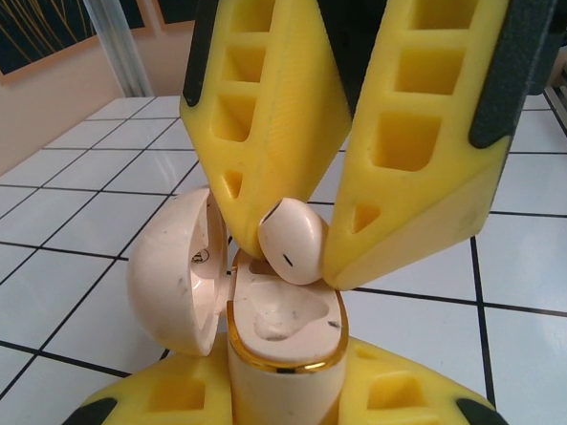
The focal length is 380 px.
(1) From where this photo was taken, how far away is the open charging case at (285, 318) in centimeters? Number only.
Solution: 7.2
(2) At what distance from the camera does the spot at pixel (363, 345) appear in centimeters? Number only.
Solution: 8.1
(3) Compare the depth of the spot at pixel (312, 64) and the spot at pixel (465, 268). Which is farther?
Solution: spot at pixel (465, 268)
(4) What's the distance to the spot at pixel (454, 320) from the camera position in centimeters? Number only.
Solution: 24.5
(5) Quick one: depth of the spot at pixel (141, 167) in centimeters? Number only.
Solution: 48.1
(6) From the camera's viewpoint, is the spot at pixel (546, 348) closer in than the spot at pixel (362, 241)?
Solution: Nope
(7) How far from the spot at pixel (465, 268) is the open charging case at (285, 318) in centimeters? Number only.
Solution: 24.4
